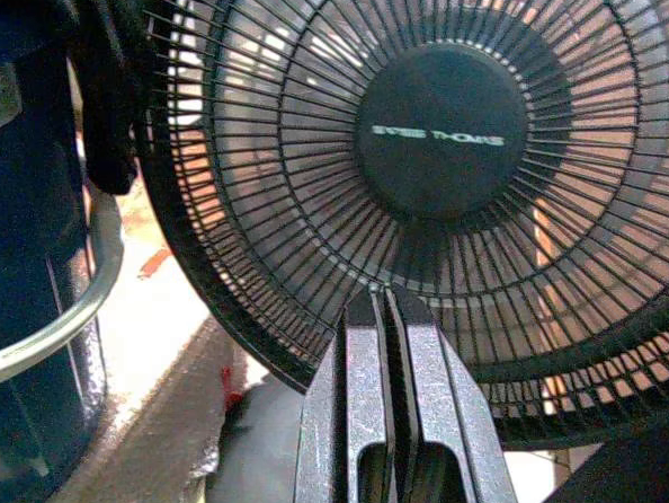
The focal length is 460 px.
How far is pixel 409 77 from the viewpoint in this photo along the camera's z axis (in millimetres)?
204

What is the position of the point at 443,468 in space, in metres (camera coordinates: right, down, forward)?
(0.016, 0.033, 0.070)

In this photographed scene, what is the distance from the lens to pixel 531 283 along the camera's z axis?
0.23 m

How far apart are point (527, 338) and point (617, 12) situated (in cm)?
15.1

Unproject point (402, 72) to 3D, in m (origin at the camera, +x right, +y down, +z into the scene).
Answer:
(0.031, -0.081, 0.204)

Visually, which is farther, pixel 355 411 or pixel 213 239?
pixel 213 239

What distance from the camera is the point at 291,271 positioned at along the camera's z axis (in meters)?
0.27

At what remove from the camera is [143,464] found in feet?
1.20

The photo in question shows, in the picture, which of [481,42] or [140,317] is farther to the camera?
[140,317]

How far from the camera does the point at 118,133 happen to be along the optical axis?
0.724 feet

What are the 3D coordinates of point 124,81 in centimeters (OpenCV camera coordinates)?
(-9.4, -7.6, 20.2)

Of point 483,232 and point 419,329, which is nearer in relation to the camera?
point 419,329

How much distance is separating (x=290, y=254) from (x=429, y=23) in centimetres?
13.8

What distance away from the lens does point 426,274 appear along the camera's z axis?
0.24m

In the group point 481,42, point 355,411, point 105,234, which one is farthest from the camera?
point 105,234

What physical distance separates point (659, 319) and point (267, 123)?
0.689 feet

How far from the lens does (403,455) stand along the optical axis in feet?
0.24

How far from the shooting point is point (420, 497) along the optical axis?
0.07 m

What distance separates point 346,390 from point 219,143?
0.654 feet

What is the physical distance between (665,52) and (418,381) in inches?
7.24

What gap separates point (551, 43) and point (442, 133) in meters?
0.06

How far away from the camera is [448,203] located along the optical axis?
0.22 m

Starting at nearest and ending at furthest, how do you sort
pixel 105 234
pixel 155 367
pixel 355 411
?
pixel 355 411 → pixel 105 234 → pixel 155 367
